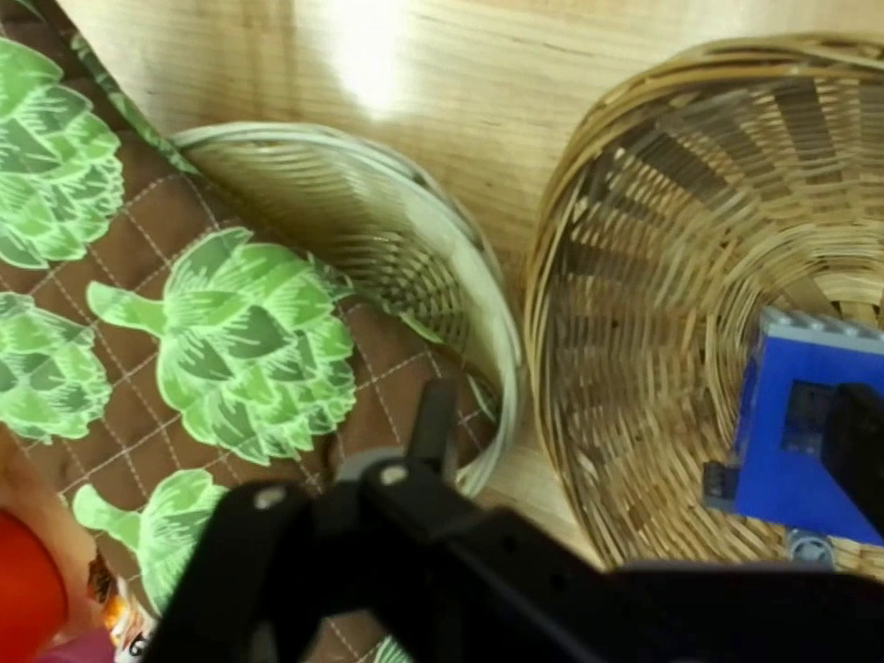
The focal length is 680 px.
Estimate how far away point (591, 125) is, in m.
0.163
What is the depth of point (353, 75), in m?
0.255
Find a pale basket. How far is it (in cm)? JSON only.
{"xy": [372, 212], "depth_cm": 25.5}
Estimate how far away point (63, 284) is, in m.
0.235
